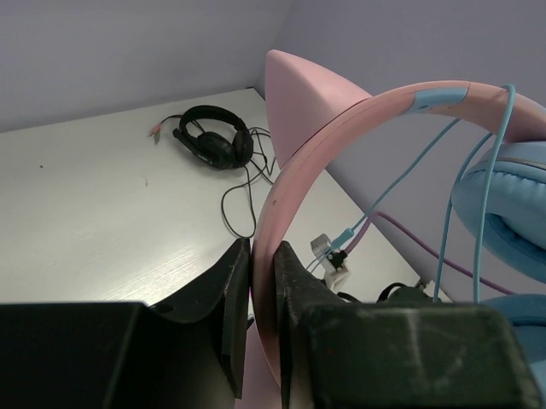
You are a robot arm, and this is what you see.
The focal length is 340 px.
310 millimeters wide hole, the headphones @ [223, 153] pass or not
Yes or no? yes
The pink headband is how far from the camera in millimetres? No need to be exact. 134 millimeters
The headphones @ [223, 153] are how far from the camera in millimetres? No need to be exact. 700 millimeters
